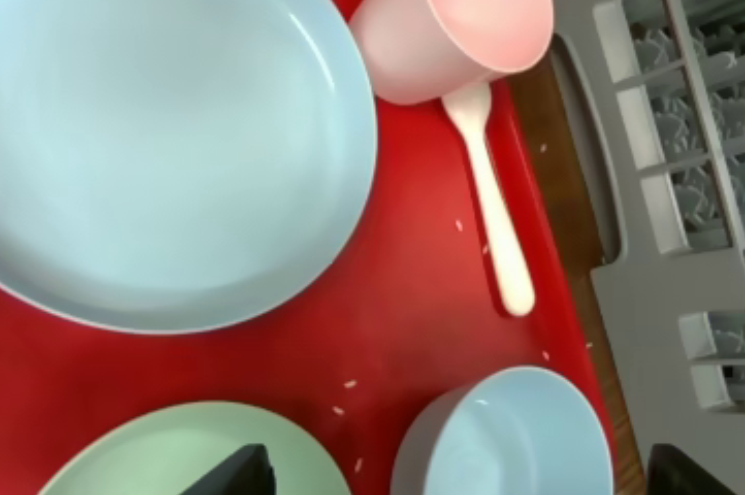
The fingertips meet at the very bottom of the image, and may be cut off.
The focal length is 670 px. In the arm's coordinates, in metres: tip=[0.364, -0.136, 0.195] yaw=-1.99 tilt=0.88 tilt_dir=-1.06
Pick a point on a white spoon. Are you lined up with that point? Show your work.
White spoon: pixel (475, 106)
Spot straight below the gripper: (174, 419)
Gap right in the picture ≈ 0.152 m
Gap up in the picture ≈ 0.166 m
Picture right, in the arm's axes = (cos(yaw), sin(yaw)) = (cos(-1.99), sin(-1.99)) = (-0.407, -0.913)
Picture up, in the arm's axes = (-sin(yaw), cos(yaw)) = (0.913, -0.407)
Move = gap right * picture right + gap up * picture up = 0.152 * (-0.407, -0.913) + 0.166 * (0.913, -0.407) = (0.090, -0.206) m
New position = tip + move = (0.364, -0.136) + (0.090, -0.206) = (0.454, -0.342) m
Distance to move = sqrt(0.090^2 + (-0.206)^2) = 0.225 m
Lined up (within 0.02 m)? 0.225 >= 0.02, so no
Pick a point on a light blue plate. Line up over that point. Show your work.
Light blue plate: pixel (122, 114)
Spot straight below the gripper: (174, 419)
Gap right in the picture ≈ -0.023 m
Gap up in the picture ≈ 0.118 m
Picture right, in the arm's axes = (cos(yaw), sin(yaw)) = (cos(-1.99), sin(-1.99)) = (-0.407, -0.913)
Picture up, in the arm's axes = (-sin(yaw), cos(yaw)) = (0.913, -0.407)
Move = gap right * picture right + gap up * picture up = -0.023 * (-0.407, -0.913) + 0.118 * (0.913, -0.407) = (0.117, -0.027) m
New position = tip + move = (0.364, -0.136) + (0.117, -0.027) = (0.481, -0.163) m
Distance to move = sqrt(0.117^2 + (-0.027)^2) = 0.120 m
Lined up before the move (within 0.02 m)? 0.120 >= 0.02, so no
